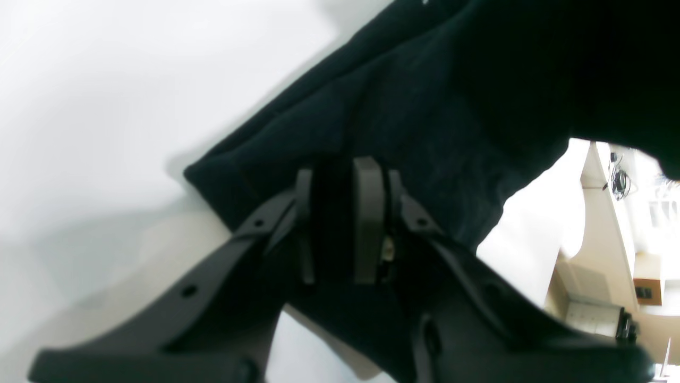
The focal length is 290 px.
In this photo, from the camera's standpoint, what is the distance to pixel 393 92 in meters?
0.140

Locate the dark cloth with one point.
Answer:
(425, 106)

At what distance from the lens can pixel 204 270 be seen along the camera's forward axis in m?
0.066

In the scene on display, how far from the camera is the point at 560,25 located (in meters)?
0.168

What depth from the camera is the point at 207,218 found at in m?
0.109

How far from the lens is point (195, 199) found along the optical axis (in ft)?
0.356

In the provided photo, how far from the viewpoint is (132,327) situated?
2.04 inches

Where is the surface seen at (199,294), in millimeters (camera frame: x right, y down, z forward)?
(-30, 21, 59)

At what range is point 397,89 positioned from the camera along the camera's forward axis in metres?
0.141

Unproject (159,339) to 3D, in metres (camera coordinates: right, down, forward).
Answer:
(-0.032, 0.025, 0.049)

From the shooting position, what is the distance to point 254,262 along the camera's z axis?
7.4 centimetres
